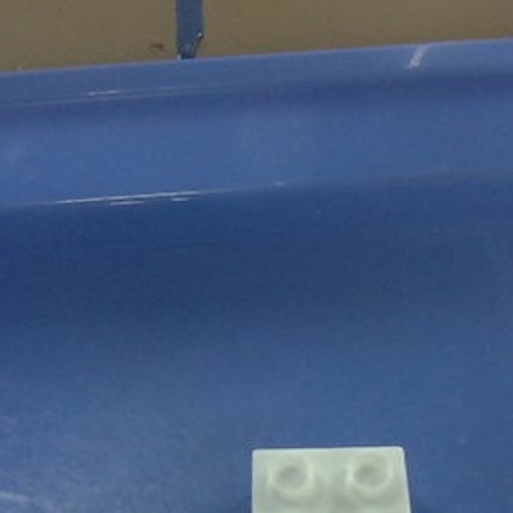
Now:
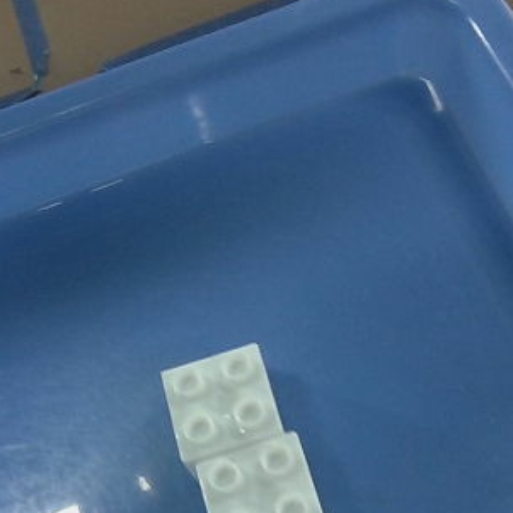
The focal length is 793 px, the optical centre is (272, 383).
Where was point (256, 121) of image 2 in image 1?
[444, 171]
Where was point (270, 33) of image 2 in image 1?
[501, 62]
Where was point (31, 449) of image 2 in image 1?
[32, 505]
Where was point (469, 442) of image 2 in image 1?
out of view
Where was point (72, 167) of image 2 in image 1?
[198, 160]
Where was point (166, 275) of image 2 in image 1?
[282, 324]
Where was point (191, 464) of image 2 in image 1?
out of view
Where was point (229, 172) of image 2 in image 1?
[394, 222]
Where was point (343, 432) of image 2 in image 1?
out of view
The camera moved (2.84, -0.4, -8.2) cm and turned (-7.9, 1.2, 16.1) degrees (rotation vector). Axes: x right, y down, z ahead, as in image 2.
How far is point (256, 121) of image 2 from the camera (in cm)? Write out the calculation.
Match in image 1: (444, 171)
Lens distortion: small
Corrected for the turn = (444, 171) rotated by (7.9, -1.2, -16.1) degrees = (351, 11)
Shift in y = 11 − 121 = -110 px
Pixels from centre = 11 − 383 = -372 px
Depth = (focal length × move down − pixels from centre × move ahead) / shift = (793 × (-0.4) − (-372) × (-8.2)) / (-110) = (-317.2 − 3050.4) / (-110) = -3367.6 / (-110) = 30.6 cm
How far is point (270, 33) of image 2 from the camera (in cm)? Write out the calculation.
Match in image 1: (501, 62)
Lens distortion: small
Corrected for the turn = (501, 62) rotated by (7.9, -1.2, -16.1) degrees = (379, -124)
Shift in y = -124 − 33 = -157 px
Pixels from centre = -124 − 383 = -507 px
Depth = (focal length × move down − pixels from centre × move ahead) / shift = (793 × (-0.4) − (-507) × (-8.2)) / (-157) = (-317.2 − 4157.4) / (-157) = -4474.6 / (-157) = 28.5 cm
